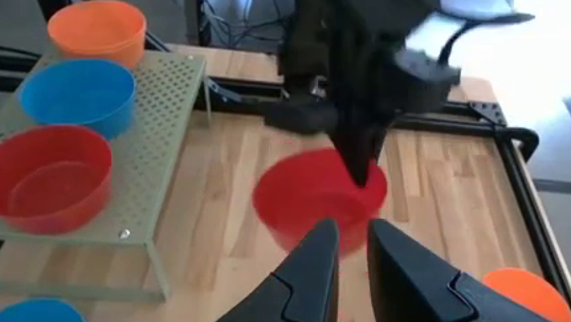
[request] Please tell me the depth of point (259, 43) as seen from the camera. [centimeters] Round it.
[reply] 240 centimeters, roughly.
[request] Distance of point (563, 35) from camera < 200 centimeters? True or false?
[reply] false
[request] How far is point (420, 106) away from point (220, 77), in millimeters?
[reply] About 532 millimeters apart.
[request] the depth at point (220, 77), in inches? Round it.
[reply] Depth: 31 inches.
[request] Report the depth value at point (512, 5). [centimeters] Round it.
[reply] Roughly 303 centimeters from the viewpoint.
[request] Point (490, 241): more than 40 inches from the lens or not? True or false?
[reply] false
